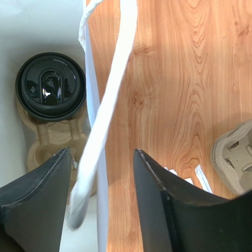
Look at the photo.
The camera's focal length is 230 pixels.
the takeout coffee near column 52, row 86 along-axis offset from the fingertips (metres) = 0.152
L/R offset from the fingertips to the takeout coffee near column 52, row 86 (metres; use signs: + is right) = -0.066
